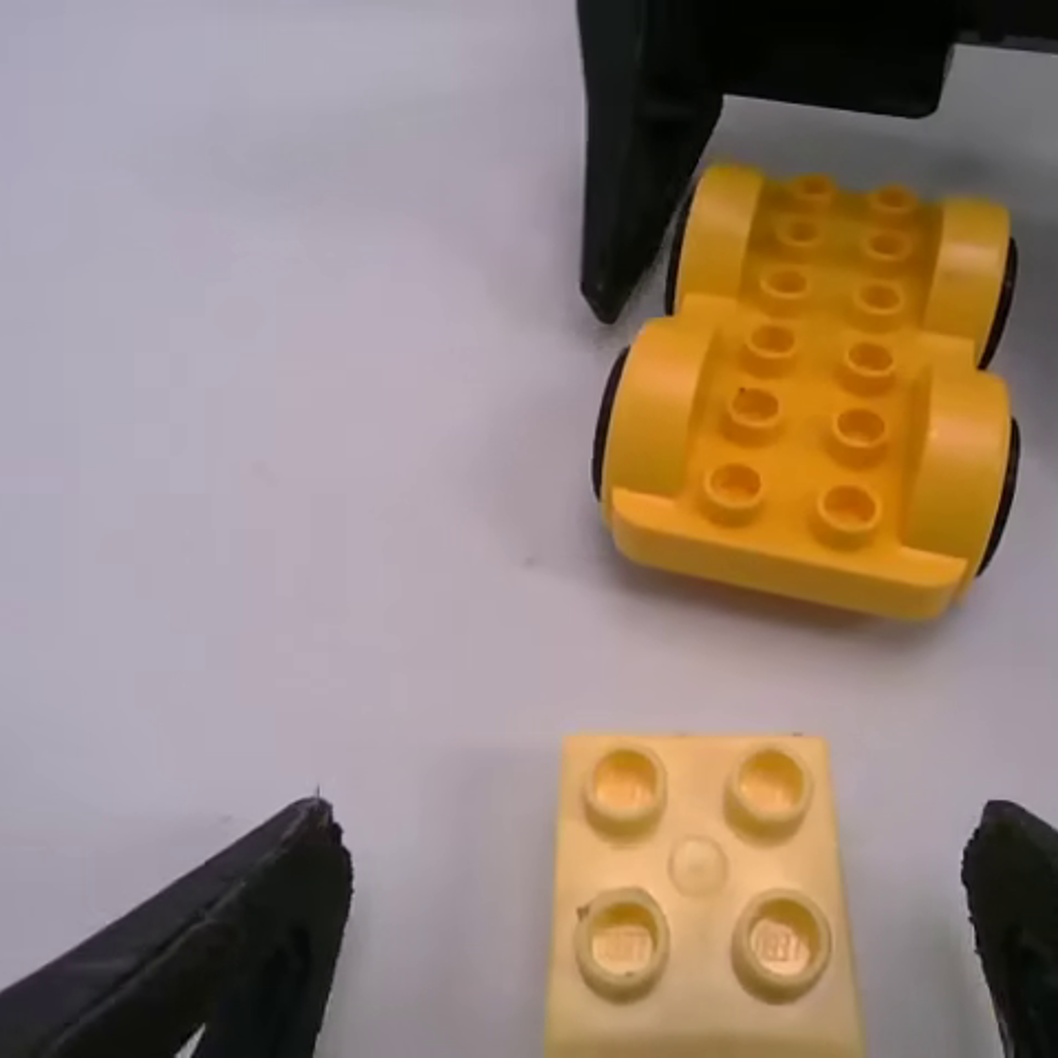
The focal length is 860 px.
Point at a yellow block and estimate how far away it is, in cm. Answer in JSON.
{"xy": [699, 942], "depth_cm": 8.7}
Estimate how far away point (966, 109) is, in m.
0.242
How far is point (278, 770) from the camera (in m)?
0.120
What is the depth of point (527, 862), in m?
0.113
